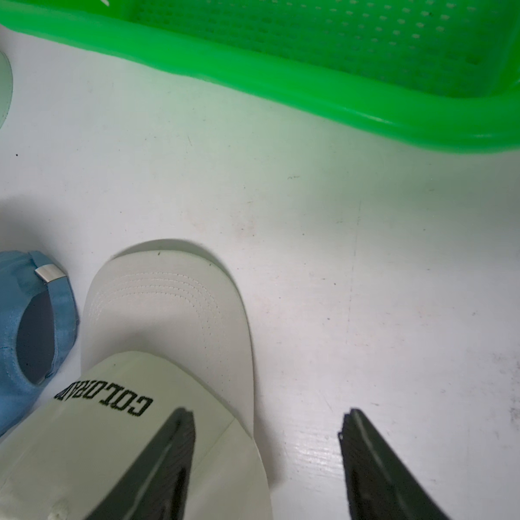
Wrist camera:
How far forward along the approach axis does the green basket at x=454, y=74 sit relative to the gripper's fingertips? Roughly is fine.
About 0.14 m along the axis.
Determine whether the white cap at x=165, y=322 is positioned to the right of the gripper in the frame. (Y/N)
N
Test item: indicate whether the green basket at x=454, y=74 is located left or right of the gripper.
Pretty sure it's right.
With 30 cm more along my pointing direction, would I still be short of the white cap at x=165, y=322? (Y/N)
N
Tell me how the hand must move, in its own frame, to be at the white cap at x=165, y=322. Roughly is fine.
It's 0.08 m to the left, 0.07 m down and 0.14 m forward in the gripper's frame.
